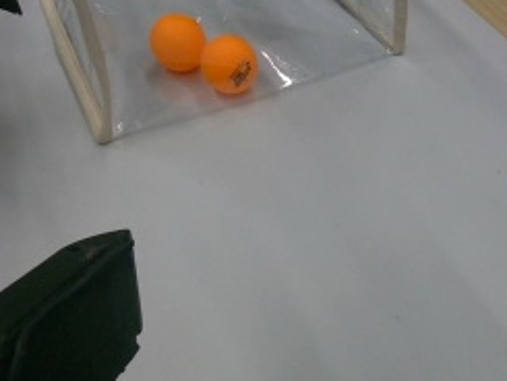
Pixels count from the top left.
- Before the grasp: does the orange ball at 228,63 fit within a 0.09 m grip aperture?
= Yes
